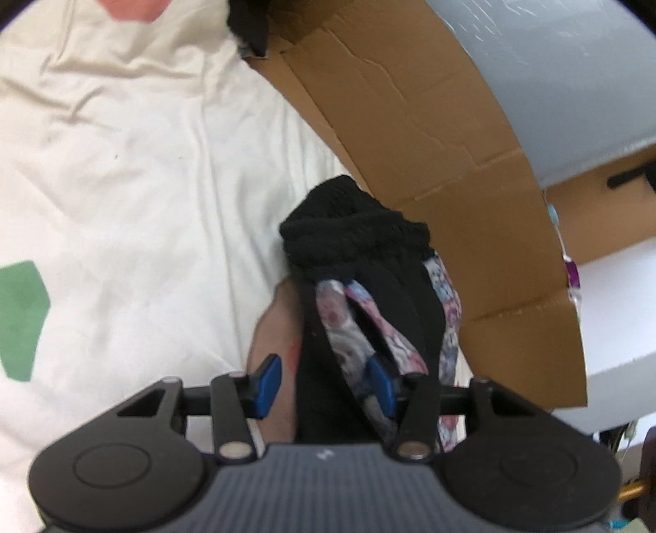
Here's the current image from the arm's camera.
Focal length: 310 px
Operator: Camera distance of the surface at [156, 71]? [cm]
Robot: 16.0
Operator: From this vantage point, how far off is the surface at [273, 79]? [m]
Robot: 0.324
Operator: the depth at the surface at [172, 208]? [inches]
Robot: 6.2
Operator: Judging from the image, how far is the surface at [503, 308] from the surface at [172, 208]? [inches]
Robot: 17.1
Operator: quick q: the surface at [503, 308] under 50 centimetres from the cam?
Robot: yes
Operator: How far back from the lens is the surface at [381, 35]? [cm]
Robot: 29.5
